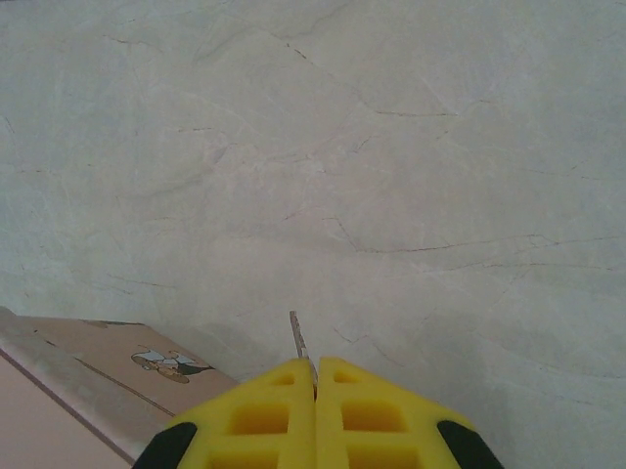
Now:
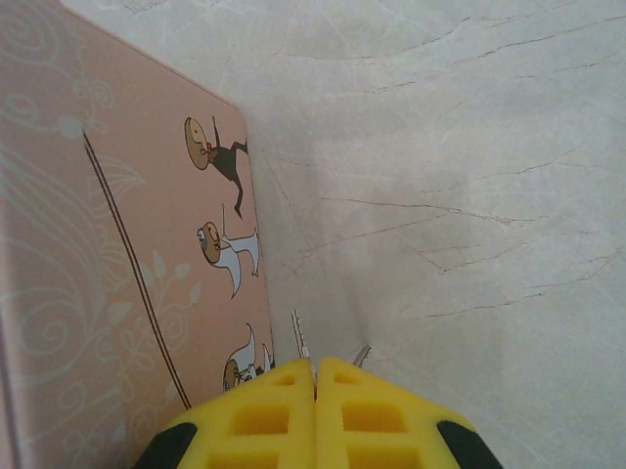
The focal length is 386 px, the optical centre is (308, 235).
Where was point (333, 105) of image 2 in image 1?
[511, 392]
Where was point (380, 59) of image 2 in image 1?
[561, 372]
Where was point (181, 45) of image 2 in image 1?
[389, 290]
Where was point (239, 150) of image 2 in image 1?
hidden
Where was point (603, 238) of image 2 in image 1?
out of view
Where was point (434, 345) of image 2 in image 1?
out of view
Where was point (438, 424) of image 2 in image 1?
on the gripper
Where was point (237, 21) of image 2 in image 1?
[443, 292]
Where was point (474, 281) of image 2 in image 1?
out of view
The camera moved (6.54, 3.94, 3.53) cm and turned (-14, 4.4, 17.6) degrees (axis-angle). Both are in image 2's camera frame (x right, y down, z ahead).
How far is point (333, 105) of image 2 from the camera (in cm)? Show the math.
Match in image 1: (511, 392)
Lens distortion: small
Without the rotation = (511, 392) rotated by (14, -4.4, -17.6) degrees = (487, 231)
Parallax in x = 487 - 333 = 154 px
Pixels from centre = 487 - 308 = 179 px
Depth = (focal length * move right - pixels from centre * move ahead) / parallax = (386 * 6.54 - 179 * 3.53) / 154 = (2524.44 - 631.87) / 154 = 1892.57 / 154 = 12.3 cm
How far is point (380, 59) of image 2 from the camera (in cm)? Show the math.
Match in image 1: (561, 372)
Lens distortion: small
Without the rotation = (561, 372) rotated by (14, -4.4, -17.6) degrees = (527, 199)
Parallax in x = 527 - 380 = 147 px
Pixels from centre = 527 - 308 = 219 px
Depth = (focal length * move right - pixels from centre * move ahead) / parallax = (386 * 6.54 - 219 * 3.53) / 147 = (2524.44 - 773.07) / 147 = 1751.37 / 147 = 11.9 cm
